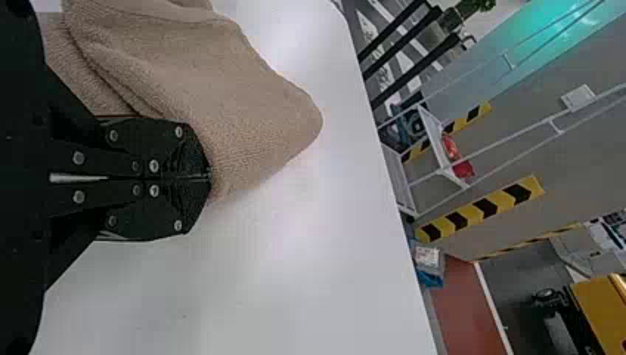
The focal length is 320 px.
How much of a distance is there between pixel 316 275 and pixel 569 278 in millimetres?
6417

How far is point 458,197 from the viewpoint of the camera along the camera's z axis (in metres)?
2.030

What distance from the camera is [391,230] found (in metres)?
0.432

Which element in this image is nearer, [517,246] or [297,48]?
[297,48]

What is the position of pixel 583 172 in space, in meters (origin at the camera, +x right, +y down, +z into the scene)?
(1.382, -0.020, 1.649)

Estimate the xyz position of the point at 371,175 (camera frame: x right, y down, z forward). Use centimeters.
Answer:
(7.8, -0.1, 46.9)

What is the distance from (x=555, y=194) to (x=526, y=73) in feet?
2.567

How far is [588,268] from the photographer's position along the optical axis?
19.410 ft

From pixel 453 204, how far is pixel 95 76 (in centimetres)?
210.0

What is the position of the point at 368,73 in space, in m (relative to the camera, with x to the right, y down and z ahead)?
(0.374, -0.762, 2.373)

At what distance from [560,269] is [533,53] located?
4.426 meters

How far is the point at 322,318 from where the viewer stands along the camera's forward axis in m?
0.286

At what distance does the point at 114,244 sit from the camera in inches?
7.91

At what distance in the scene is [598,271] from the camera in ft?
20.128

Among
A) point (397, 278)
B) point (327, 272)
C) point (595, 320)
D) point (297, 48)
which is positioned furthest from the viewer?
point (595, 320)

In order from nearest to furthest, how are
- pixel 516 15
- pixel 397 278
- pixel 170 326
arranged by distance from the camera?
pixel 170 326, pixel 397 278, pixel 516 15

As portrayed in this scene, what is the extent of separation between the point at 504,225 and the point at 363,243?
2.088 meters

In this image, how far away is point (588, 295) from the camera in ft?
9.866

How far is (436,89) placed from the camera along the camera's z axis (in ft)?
8.333

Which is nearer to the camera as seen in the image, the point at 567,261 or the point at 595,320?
the point at 595,320

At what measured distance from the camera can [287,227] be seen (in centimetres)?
31.6

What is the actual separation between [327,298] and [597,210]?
2446mm

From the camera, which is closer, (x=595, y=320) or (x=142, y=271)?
(x=142, y=271)
